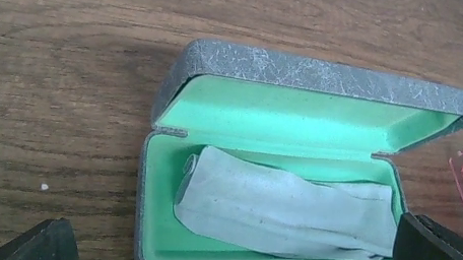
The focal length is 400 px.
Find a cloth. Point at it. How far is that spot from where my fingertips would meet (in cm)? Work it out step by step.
Where the fingertips would meet: pixel (236, 240), depth ≈ 9.5 cm
Cloth: pixel (264, 209), depth ≈ 21.1 cm
Ahead = object depth - fingertip depth = 21.1 - 9.5 = 11.6 cm
Right of the fingertips ≈ 1.6 cm
Down from the fingertips ≈ 2.6 cm
Straight-line distance = √(ahead² + right² + down²) = √(11.6² + 1.6² + 2.6²) = 12.0 cm
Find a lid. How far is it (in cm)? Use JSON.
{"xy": [225, 89], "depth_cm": 19.1}
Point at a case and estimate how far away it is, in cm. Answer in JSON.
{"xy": [321, 120], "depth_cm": 23.1}
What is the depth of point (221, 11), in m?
0.283
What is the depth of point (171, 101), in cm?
16.8
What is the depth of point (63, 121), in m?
0.200
